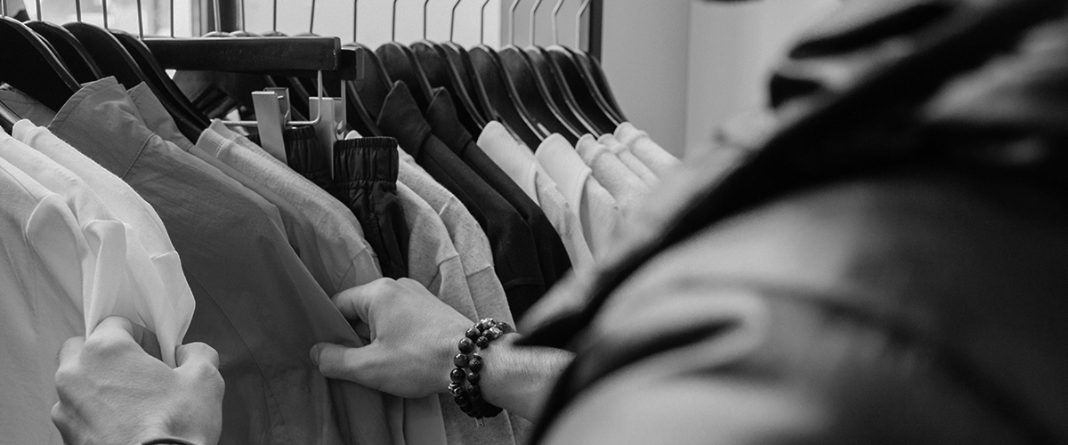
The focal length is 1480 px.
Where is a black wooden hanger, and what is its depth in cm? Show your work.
Location: (132, 73)
Opposite edges: (73, 22), (201, 132)
Apparent span = sqrt((201 - 73)^2 + (132 - 22)^2) = 169 px
Actual span: about 16.8 cm
Depth = focal length * actual span / apparent span = 1480 * 16.8 / 169 = 147.1 cm
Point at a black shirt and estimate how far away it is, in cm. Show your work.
Location: (472, 198)
Opposite edges: (389, 94), (540, 296)
Apparent span = sqrt((540 - 389)^2 + (296 - 94)^2) = 252 px
Actual span: about 25.4 cm
Depth = focal length * actual span / apparent span = 1480 * 25.4 / 252 = 149.2 cm
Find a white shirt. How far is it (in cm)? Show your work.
Location: (138, 238)
Opposite edges: (25, 121), (189, 321)
Apparent span = sqrt((189 - 25)^2 + (321 - 121)^2) = 259 px
Actual span: about 21.2 cm
Depth = focal length * actual span / apparent span = 1480 * 21.2 / 259 = 121.1 cm
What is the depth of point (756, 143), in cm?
61.0
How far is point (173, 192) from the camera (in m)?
1.298
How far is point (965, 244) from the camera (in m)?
0.592
